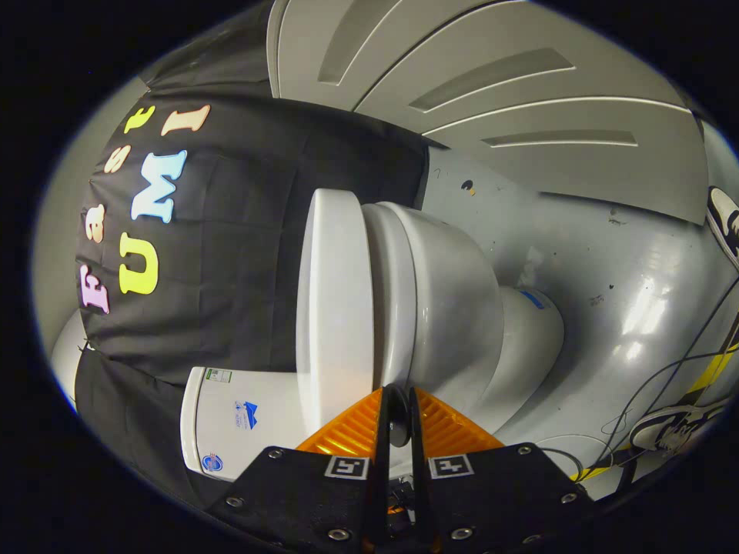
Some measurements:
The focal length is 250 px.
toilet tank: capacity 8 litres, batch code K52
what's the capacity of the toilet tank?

The toilet tank's capacity is 8 litres.

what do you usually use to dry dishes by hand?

A tea towel

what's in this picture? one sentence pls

A sideways fisheye view of a white toilet on a grey floor, with a black cloth with colourful letters behind it and an orange-fingered gripper in the foreground.

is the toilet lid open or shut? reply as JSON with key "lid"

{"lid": "shut"}

I'd like to know the distance between the glossy grey floor seen at (619,261) and the white tank seen at (239,419). (Unit: cm)

76.0 centimeters.

